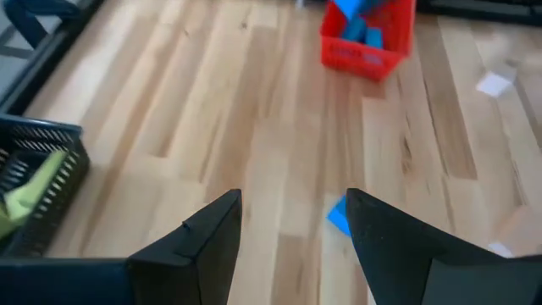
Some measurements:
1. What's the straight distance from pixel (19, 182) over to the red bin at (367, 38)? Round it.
0.46 metres.
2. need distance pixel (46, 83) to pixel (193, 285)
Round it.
0.42 metres.
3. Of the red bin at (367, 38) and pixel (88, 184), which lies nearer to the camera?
Pixel (88, 184).
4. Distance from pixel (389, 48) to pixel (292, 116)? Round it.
0.18 metres.
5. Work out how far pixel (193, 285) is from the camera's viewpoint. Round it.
0.06 metres.
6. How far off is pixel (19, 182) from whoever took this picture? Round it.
0.28 metres.
